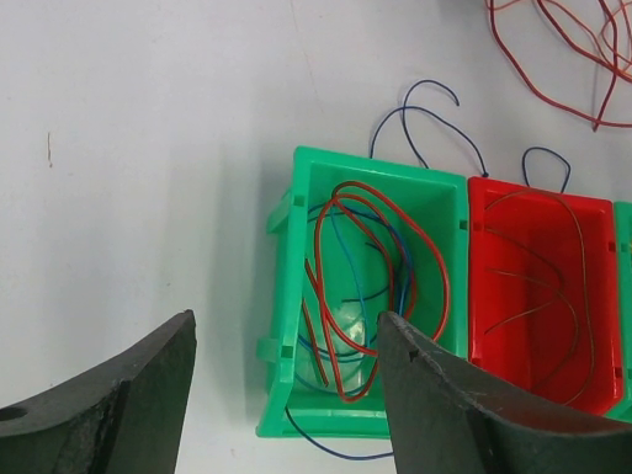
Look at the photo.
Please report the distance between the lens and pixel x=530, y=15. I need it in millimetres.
Depth: 485 mm.
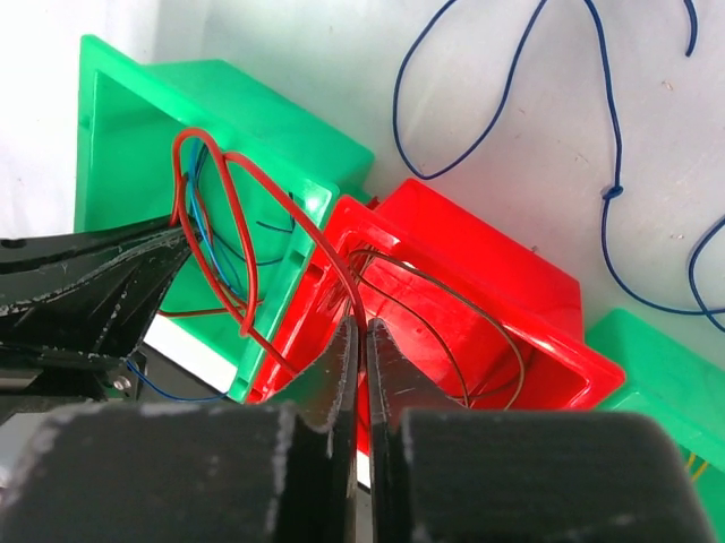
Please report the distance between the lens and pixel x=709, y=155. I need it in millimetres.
Depth: 179 mm.
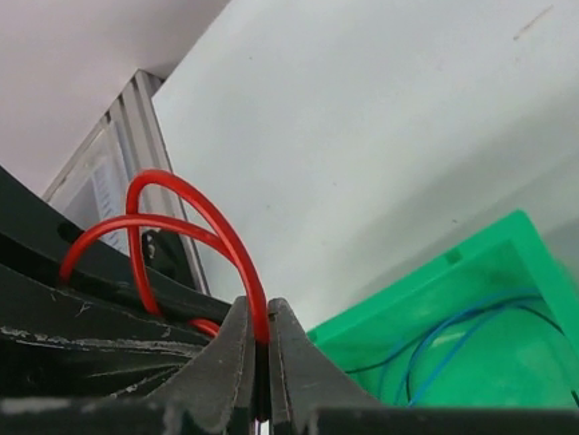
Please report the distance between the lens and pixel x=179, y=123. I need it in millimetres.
Depth: 533 mm.
